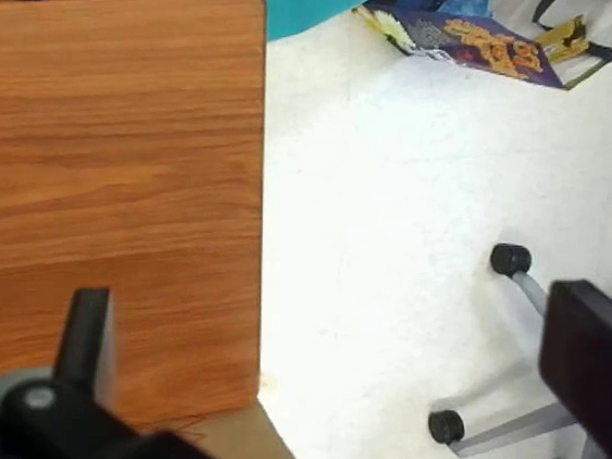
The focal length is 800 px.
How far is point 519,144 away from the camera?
1546mm

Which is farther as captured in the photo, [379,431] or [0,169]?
[379,431]

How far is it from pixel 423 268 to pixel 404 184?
18.0cm

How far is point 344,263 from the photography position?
1.50 m

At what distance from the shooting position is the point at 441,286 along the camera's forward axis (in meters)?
1.59

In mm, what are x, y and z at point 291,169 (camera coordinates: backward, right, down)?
(-1393, -27, -105)

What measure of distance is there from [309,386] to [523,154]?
1.952 ft

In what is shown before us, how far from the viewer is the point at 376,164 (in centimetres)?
144.9

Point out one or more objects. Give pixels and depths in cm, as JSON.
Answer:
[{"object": "pale floor", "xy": [358, 262], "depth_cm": 150.7}]

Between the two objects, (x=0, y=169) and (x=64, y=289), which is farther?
(x=64, y=289)

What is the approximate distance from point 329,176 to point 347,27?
0.26m

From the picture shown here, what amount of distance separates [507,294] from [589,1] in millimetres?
644

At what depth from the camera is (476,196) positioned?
1551 mm

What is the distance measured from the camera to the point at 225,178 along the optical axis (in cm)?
58.5

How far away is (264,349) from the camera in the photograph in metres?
1.50

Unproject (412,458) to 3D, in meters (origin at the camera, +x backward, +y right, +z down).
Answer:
(-1.719, 0.217, 0.478)

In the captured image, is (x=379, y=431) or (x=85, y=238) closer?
(x=85, y=238)

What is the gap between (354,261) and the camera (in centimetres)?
150.4
